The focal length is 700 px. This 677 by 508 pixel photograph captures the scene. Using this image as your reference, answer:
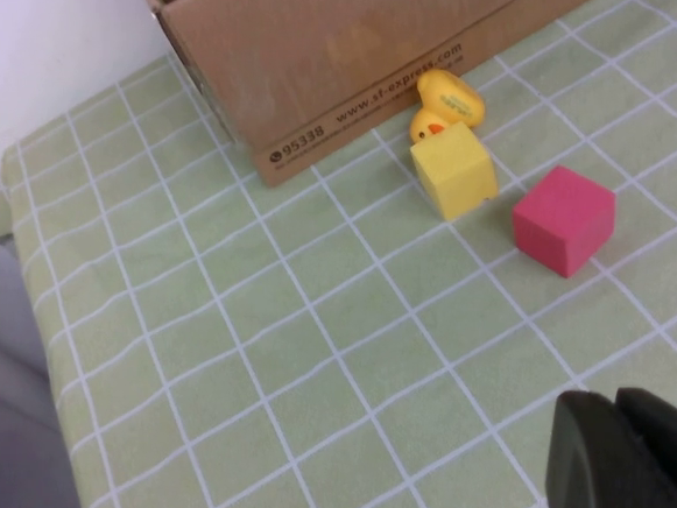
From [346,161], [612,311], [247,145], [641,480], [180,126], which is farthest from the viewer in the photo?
[180,126]

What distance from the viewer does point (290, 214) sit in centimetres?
47.8

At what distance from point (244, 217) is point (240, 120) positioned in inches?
3.14

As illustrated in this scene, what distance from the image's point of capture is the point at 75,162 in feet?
1.88

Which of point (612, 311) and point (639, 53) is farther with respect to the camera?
point (639, 53)

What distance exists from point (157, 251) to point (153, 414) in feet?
0.40

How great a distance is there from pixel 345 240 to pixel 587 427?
1.181 feet

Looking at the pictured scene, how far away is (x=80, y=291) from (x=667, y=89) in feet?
1.34

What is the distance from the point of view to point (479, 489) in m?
0.35

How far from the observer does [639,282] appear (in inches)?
15.16

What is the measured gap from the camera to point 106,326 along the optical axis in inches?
18.41

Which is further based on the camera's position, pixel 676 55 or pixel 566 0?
pixel 566 0

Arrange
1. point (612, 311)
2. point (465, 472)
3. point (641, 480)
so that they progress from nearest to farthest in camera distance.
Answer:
point (641, 480) → point (465, 472) → point (612, 311)

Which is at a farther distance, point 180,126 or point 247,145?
point 180,126

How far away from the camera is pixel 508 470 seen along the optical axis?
35.0 centimetres

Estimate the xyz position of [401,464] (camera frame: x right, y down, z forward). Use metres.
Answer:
(0.033, 0.109, 0.365)

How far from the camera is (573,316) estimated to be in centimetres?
38.4

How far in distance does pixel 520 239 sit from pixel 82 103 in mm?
408

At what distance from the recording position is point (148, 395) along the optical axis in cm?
43.0

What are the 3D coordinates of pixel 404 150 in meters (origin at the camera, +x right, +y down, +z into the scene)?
(0.045, -0.070, 0.480)

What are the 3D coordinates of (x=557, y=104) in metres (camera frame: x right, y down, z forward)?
(0.144, -0.098, 0.468)

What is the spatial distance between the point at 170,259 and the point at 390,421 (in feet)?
0.65

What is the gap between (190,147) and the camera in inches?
21.41
